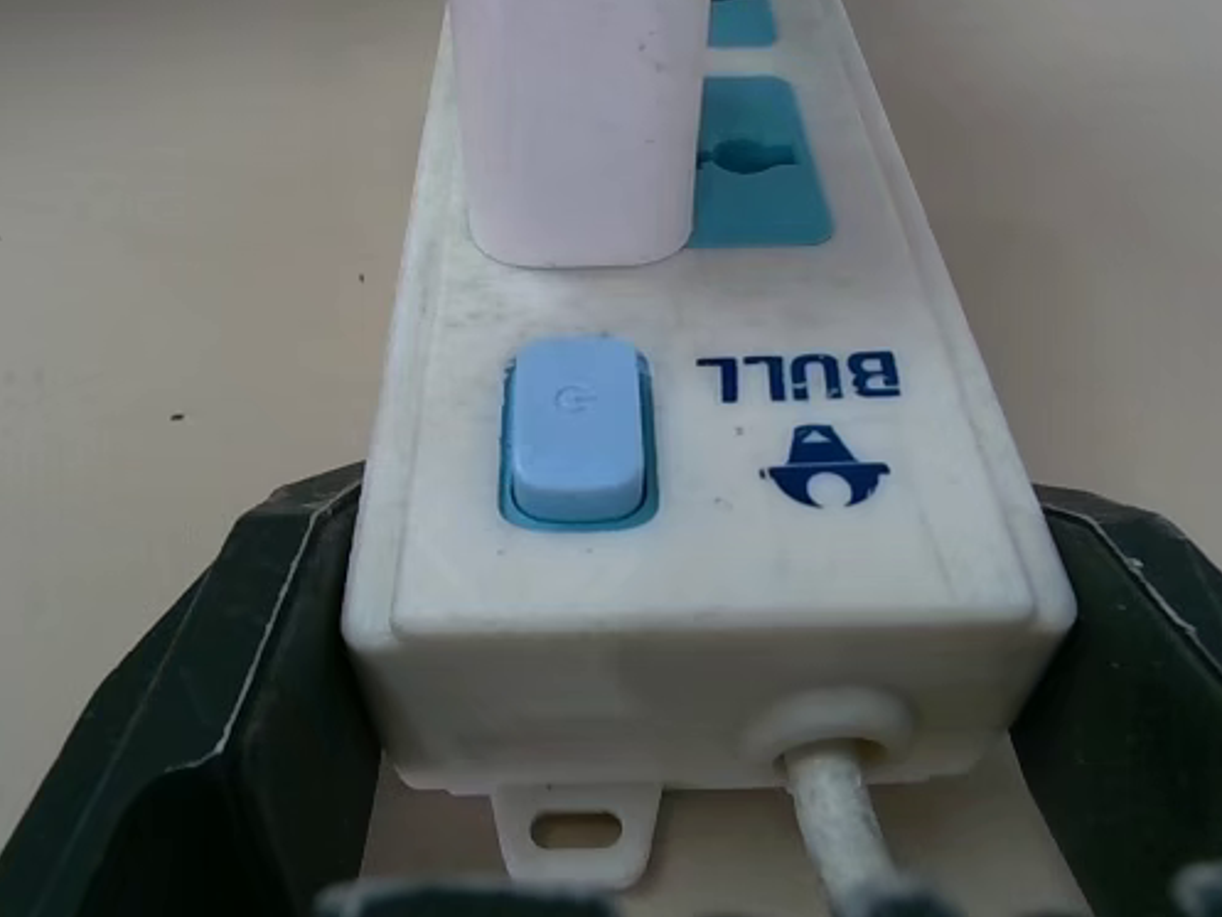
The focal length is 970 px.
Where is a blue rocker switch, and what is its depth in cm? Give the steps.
Position in the image: (574, 392)
Endpoints: (507, 430), (642, 430)
Apparent size = 642 - 507 = 135 px
Physical size ≈ 1.1 cm
Depth = focal length · physical size / apparent size = 970 · 1.1 / 135 = 7.9 cm
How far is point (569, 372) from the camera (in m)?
0.08
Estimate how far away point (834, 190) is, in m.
0.11
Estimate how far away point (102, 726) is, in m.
0.06
